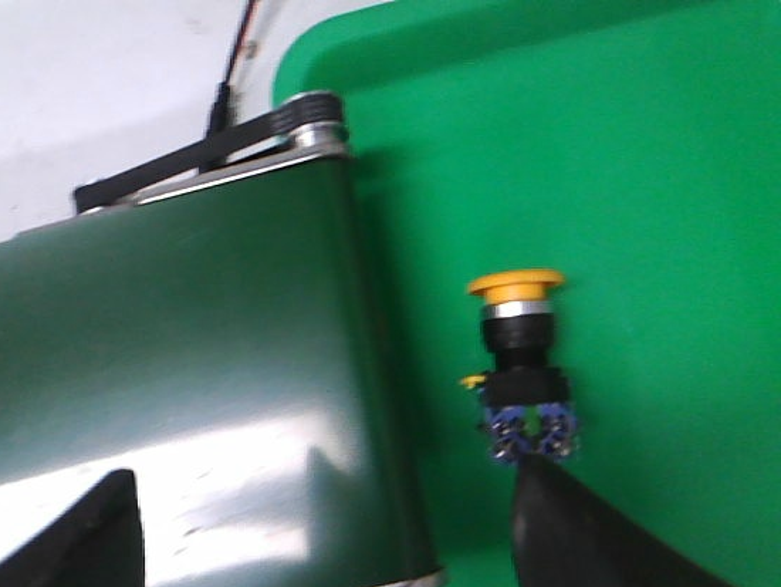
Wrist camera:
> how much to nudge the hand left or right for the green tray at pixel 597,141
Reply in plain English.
For the green tray at pixel 597,141: 120 mm right.
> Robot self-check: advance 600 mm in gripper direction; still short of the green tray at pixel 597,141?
nope
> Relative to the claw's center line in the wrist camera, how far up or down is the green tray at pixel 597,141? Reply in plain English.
Roughly 37 mm up.
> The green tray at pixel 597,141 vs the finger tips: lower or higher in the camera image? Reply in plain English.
In the camera image, the green tray at pixel 597,141 appears higher than the finger tips.
